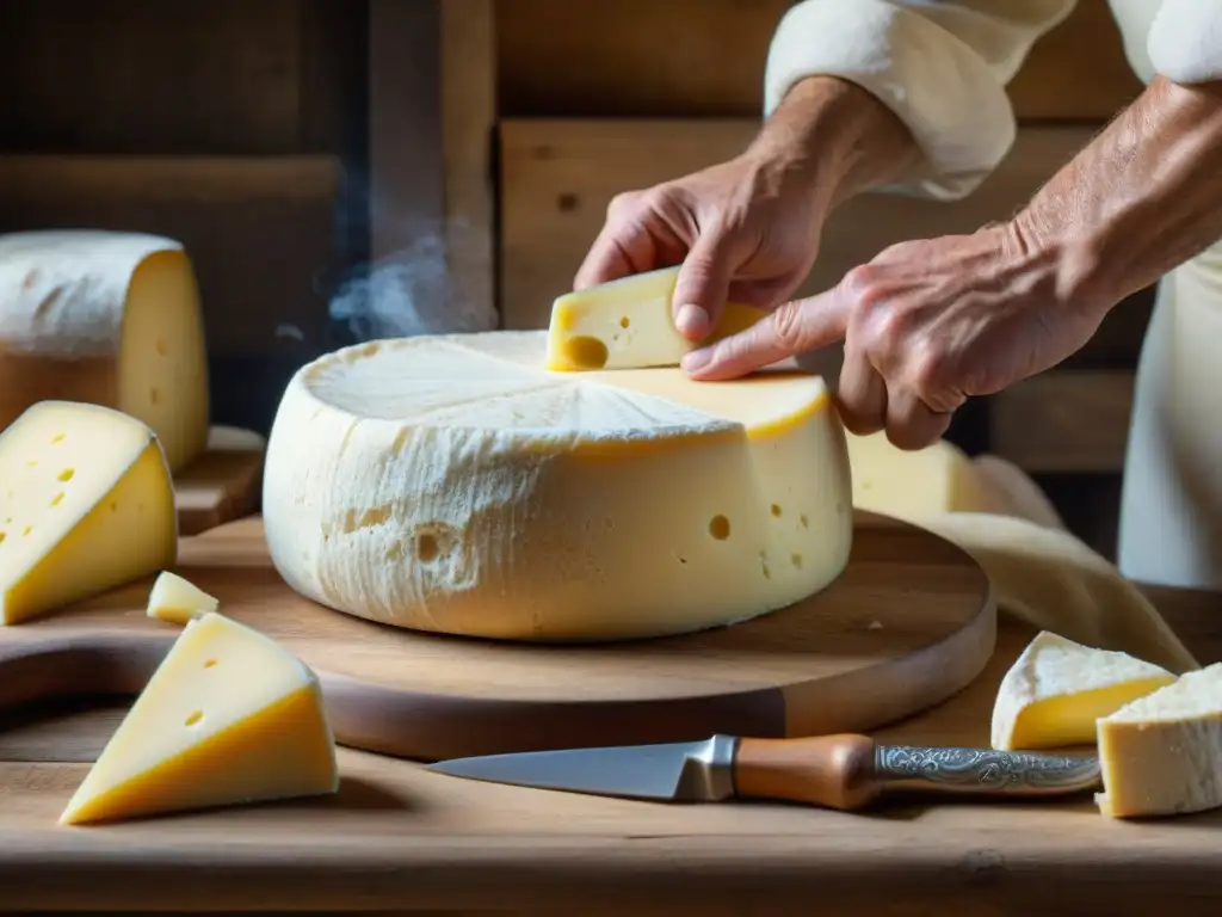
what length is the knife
About 10.3 inches
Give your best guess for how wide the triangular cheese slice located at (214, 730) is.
About 2.7 inches
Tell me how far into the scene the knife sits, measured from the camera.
About 35.6 inches
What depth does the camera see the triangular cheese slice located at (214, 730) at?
About 35.4 inches
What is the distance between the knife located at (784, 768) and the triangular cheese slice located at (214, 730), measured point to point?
About 8.7 inches
